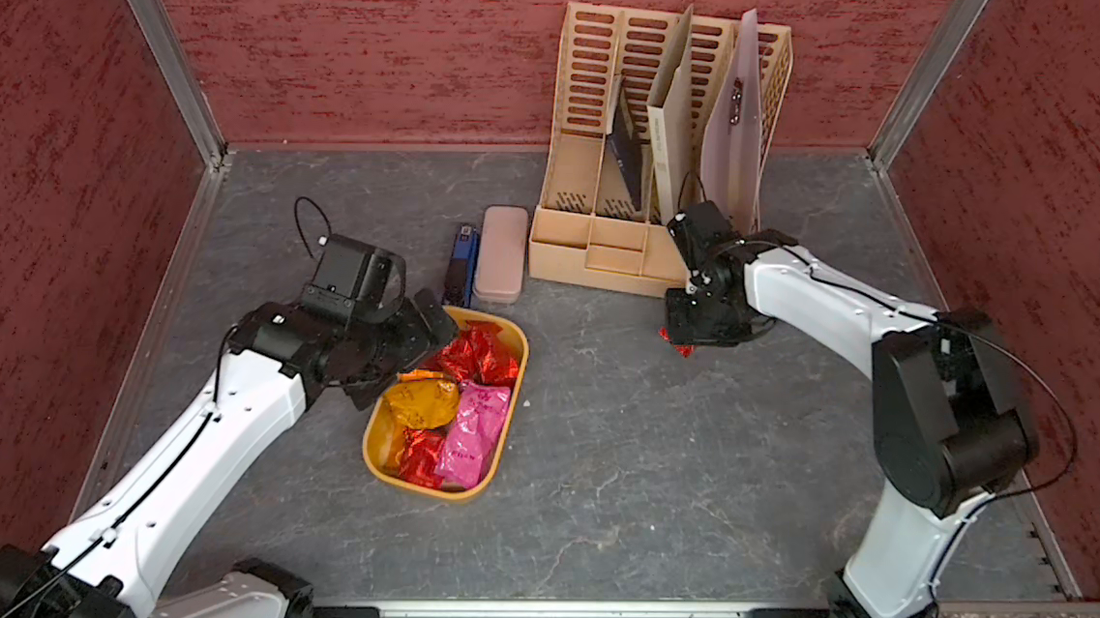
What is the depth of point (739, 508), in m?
0.856
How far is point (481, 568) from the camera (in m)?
0.810
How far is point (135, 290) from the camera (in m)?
1.035
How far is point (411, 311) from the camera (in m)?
0.724
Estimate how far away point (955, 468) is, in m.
0.493
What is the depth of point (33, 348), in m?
0.808
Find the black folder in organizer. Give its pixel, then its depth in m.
(628, 145), 1.040 m
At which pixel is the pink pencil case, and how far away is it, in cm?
(503, 244), 108.0 cm
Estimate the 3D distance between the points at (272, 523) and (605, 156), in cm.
67.5
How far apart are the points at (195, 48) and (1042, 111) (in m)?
1.215
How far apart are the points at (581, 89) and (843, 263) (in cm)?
50.2
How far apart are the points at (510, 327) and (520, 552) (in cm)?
27.4
